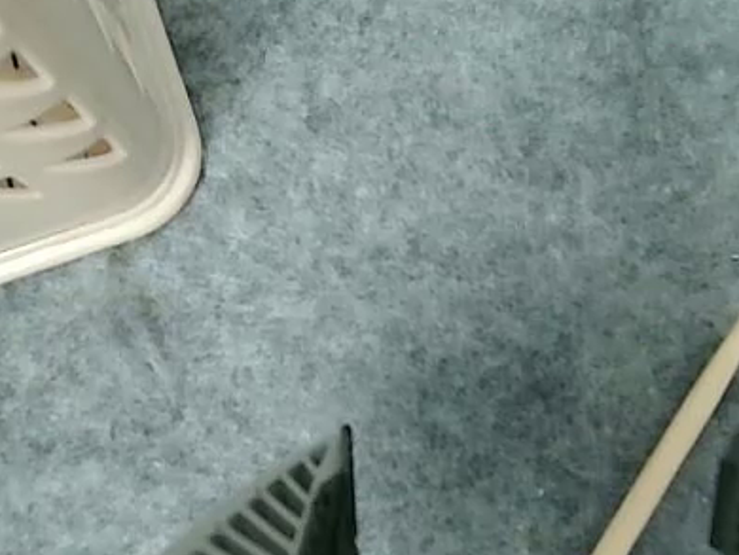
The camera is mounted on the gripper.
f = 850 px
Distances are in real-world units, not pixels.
### How far are point (546, 17) and point (675, 506) from each other? A rough figure will do. Tell me briefly.
Estimated: 0.10 m.

### What's the camera depth reading for point (675, 506)? A rough figure will do. Answer in a sentence.
I'd say 0.15 m.

### What is the depth value of point (546, 17)? A rough figure will do. Tell me briefly.
Somewhere near 0.17 m.

### Point (459, 309) is how far from the camera? A rough figure will do. Tell me briefly.
Approximately 0.16 m.

### Is it more than 0.07 m from the camera to point (215, 436)?
Yes.

### What distance is point (260, 29) from the camera at? A rough figure will do. Tell me briefly.
Roughly 0.18 m.

### Compute the norm of the vector from point (215, 436) to point (260, 29). A rough figure will do. Tell me briefly.
Around 0.08 m.

### Tell me how far into the scene point (131, 298) sits, measured from the camera. A rough figure will do. Tell me briefly.
0.17 m or so.

